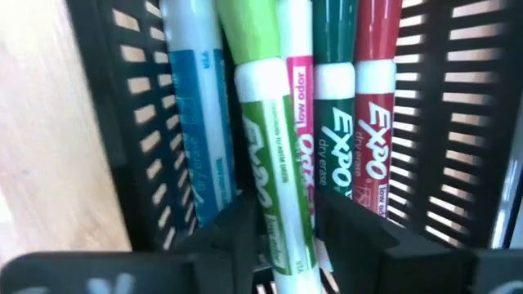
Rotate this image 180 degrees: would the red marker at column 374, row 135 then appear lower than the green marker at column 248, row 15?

no

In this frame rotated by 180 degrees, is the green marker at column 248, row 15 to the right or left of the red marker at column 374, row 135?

right

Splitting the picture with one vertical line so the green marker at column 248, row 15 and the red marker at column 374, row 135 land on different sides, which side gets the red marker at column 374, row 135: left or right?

right

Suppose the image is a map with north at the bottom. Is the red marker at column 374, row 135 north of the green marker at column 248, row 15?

yes

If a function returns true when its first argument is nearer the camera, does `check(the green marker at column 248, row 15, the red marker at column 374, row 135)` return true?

yes

